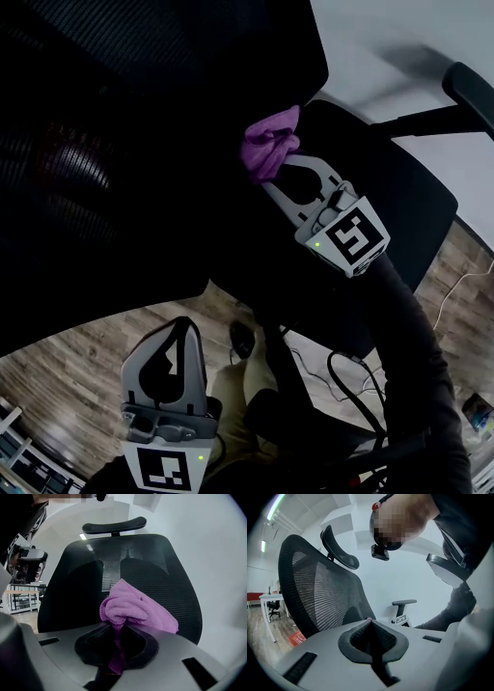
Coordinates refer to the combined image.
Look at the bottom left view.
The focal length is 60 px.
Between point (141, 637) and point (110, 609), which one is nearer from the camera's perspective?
point (141, 637)

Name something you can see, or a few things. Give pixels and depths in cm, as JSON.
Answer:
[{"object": "crumpled purple microfibre cloth", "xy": [130, 607], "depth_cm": 9.6}]

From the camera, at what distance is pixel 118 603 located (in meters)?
0.10

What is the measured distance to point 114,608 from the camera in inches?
3.75

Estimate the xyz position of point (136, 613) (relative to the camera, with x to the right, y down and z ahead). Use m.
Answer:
(0.019, 0.031, 0.092)

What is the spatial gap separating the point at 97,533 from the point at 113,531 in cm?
8.6

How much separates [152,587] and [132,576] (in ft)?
0.17

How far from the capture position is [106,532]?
249 millimetres

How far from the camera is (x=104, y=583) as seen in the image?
141mm

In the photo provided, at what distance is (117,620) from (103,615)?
0.03 metres

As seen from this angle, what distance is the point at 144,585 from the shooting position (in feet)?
0.45

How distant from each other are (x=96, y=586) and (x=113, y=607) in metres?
0.07

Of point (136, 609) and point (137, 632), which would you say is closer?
point (137, 632)

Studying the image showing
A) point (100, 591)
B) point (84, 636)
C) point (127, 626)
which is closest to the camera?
point (84, 636)

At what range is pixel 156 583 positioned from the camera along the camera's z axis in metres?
0.14

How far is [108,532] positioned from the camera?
0.25 m

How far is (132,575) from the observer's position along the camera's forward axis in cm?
14.6

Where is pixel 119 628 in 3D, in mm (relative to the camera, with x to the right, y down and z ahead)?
(-5, 54, 89)
